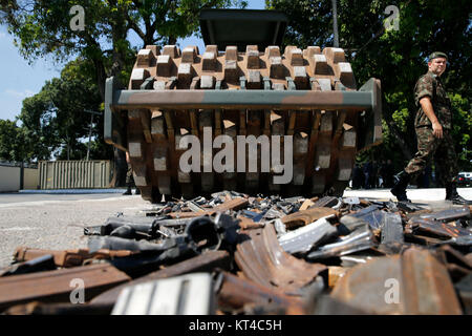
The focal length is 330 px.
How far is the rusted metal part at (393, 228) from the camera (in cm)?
161.8
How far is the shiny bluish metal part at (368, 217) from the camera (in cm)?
192.6
